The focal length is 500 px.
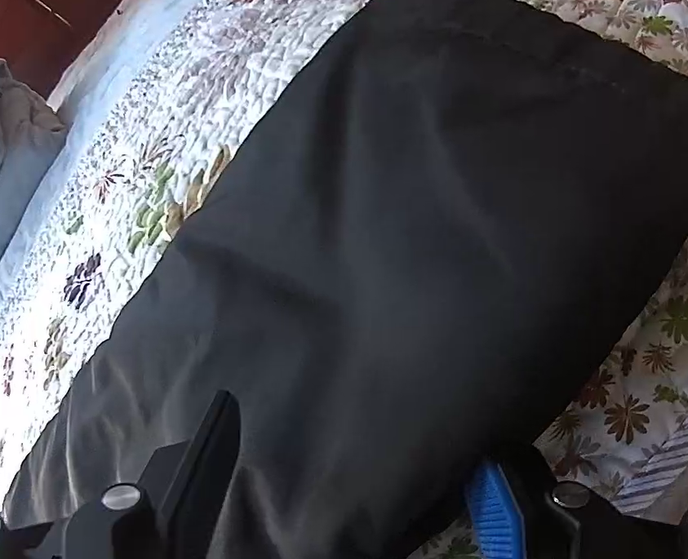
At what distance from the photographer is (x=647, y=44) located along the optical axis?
0.509 ft

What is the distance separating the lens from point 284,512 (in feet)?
0.460

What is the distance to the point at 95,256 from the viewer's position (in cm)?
45.4

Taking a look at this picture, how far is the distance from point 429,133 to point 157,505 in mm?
127

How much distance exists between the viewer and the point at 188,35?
2.015ft

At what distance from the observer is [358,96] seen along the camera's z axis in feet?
0.610

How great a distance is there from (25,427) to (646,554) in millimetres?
534

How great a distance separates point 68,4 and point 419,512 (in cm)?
203.5

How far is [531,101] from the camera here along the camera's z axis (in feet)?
0.441

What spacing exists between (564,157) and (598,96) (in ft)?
0.085

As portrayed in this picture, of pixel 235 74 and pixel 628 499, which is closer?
pixel 628 499

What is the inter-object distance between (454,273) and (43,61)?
6.553 ft

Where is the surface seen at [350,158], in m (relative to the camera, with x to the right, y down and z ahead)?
(0.002, -0.043, 0.175)

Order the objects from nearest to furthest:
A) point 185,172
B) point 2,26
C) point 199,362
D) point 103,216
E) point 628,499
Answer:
point 628,499, point 199,362, point 185,172, point 103,216, point 2,26

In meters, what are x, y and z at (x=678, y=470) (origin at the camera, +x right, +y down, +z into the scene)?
(0.096, 0.055, 0.113)

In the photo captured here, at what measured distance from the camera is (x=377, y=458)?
125 mm

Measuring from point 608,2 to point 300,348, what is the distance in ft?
0.643

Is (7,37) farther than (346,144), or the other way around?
(7,37)

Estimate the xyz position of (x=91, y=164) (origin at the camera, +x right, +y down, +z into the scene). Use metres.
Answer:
(-0.365, -0.165, 0.647)

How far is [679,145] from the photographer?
10.4 centimetres

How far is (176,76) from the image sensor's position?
20.66 inches

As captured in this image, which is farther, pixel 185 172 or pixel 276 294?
pixel 185 172

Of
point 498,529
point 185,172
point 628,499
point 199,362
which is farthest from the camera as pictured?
point 185,172
